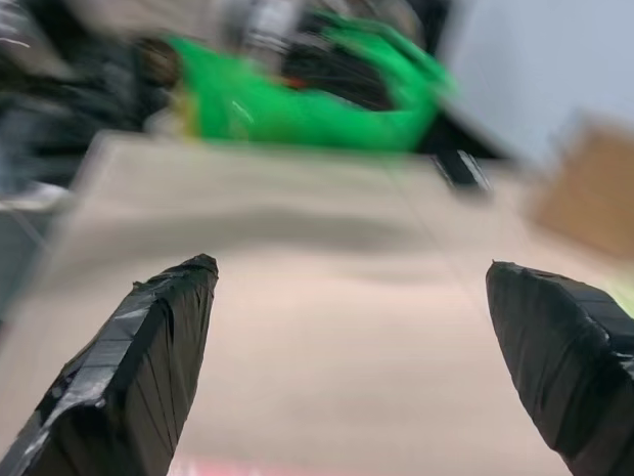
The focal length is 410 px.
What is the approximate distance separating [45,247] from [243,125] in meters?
0.340

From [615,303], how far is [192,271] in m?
0.084

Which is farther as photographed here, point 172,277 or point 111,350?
point 172,277

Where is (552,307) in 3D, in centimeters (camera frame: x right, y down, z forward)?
(4.4, 1.3, 7.6)

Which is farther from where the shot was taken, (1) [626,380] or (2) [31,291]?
(2) [31,291]

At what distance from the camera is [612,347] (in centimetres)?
6.1

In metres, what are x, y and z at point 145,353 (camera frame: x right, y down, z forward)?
(-0.026, 0.018, 0.061)

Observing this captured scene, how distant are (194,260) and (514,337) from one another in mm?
77

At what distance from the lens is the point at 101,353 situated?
60 mm

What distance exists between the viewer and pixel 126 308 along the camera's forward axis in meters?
0.068

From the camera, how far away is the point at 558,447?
73 mm

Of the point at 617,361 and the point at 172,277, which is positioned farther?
the point at 172,277

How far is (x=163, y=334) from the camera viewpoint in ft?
0.223

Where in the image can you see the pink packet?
[293, 473]

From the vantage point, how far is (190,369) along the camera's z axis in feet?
0.275

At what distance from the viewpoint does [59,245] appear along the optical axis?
13.81 inches

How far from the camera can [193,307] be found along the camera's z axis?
3.33 inches
